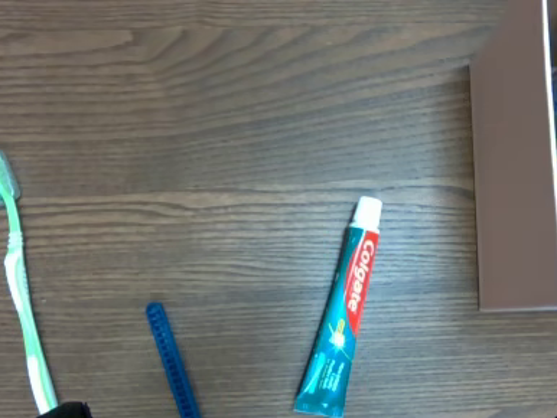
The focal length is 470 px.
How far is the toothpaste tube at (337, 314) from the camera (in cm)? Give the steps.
True size ≈ 14.5 cm
Endpoints: (317, 414), (362, 196)
Size in pixels = √((362 − 317)² + (414 − 196)²) = 223 px
Distance from the camera = focal length × true size ÷ size in pixels = 470 × 14.5 ÷ 223 = 30.6 cm
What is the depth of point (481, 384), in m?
0.319
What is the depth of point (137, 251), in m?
0.316
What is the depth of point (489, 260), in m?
0.311
